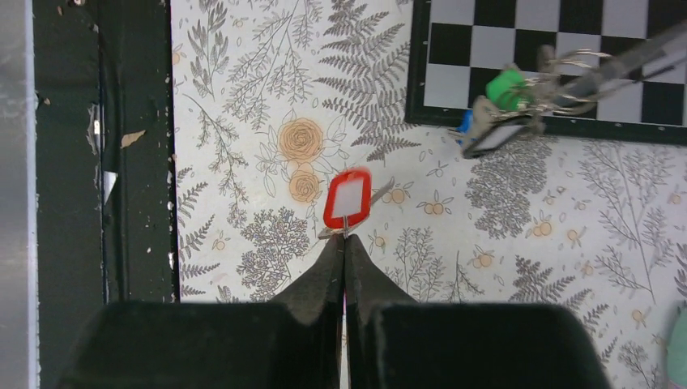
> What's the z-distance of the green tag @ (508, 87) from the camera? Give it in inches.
7.3 inches
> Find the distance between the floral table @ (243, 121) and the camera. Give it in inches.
12.3 inches
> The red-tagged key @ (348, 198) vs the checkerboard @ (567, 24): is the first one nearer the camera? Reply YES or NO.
YES
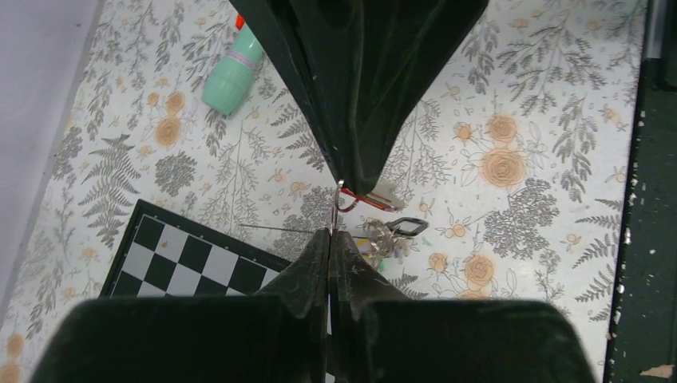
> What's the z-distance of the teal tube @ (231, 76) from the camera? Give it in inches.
15.7 inches
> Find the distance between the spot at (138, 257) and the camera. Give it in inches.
16.1 inches
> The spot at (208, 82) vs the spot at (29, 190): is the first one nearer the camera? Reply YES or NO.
YES
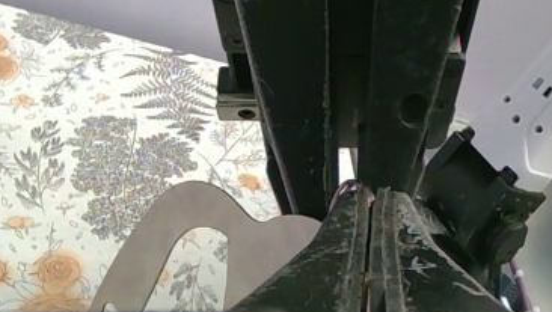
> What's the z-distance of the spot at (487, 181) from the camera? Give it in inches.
17.9 inches
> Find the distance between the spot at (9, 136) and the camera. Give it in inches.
22.1 inches
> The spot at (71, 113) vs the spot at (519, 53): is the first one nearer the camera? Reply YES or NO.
YES
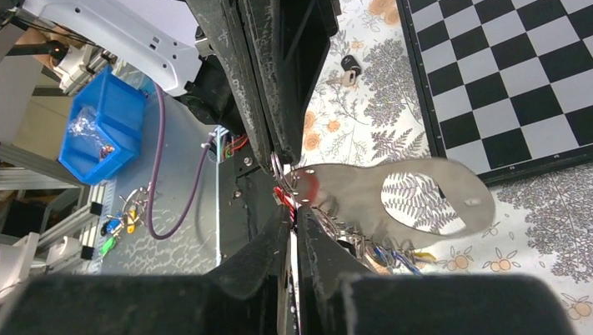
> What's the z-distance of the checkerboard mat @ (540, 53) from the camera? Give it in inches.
14.1 inches
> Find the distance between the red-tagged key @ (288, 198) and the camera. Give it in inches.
5.7 inches
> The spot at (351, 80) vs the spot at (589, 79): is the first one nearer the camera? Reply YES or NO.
NO
